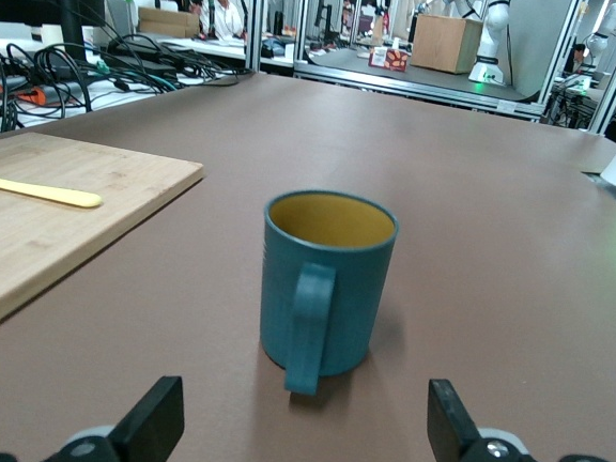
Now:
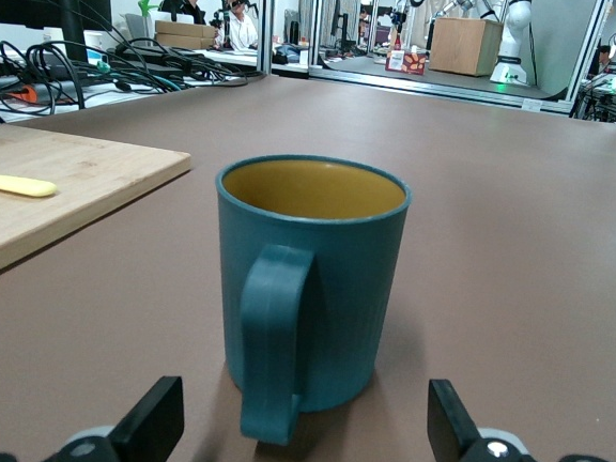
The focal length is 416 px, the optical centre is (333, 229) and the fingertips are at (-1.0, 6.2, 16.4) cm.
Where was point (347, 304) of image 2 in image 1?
[354, 303]
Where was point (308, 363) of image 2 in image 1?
[326, 343]
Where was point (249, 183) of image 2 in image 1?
[286, 214]
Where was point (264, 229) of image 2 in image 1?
[303, 253]
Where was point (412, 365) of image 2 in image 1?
[396, 344]
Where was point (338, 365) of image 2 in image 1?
[345, 345]
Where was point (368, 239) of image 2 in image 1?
[371, 259]
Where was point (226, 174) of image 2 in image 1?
[270, 208]
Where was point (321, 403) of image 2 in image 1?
[332, 370]
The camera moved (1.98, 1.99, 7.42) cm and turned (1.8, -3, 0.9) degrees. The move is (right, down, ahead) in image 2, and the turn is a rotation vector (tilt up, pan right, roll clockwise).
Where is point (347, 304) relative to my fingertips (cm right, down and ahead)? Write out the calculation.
In image 1: (354, 303)
Lens distortion: small
With the camera's turn undone = (354, 303) rotated by (-1.8, 3, -0.9) degrees = (377, 316)
Disparity in x = 377 − 347 = 30 px
Pixels from centre = 377 − 333 = 44 px
Depth = (focal length × move right − pixels from centre × move ahead) / disparity = (416 × 1.98 − 44 × 7.42) / 30 = (823.68 − 326.48) / 30 = 497.2 / 30 = 16.6 cm
Right of the camera = (x − centre x) × depth / focal length = (347 − 333) × 16.6 / 416 = 0.6 cm
Down from the camera = (y − centre y) × depth / focal length = (304 − 229) × 16.6 / 416 = 3.0 cm
Offset = (right, down, depth) − fingertips = (0.6, 3.0, 16.6) − (-1.0, 6.2, 16.4) = (1.6, -3.2, 0.2) cm
Between the fingers? no
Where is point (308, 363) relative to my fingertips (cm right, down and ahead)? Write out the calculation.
In image 1: (326, 343)
Lens distortion: small
With the camera's turn undone = (326, 343) rotated by (-1.8, 3, -0.9) degrees = (350, 357)
Disparity in x = 350 − 308 = 42 px
Pixels from centre = 350 − 333 = 17 px
Depth = (focal length × move right − pixels from centre × move ahead) / disparity = (416 × 1.98 − 17 × 7.42) / 42 = (823.68 − 126.14) / 42 = 697.54 / 42 = 16.6 cm
Right of the camera = (x − centre x) × depth / focal length = (308 − 333) × 16.6 / 416 = -1.0 cm
Down from the camera = (y − centre y) × depth / focal length = (363 − 229) × 16.6 / 416 = 5.3 cm
Offset = (right, down, depth) − fingertips = (-1.0, 5.3, 16.6) − (-1.0, 6.2, 16.4) = (0.0, -0.9, 0.2) cm
Between the fingers? yes
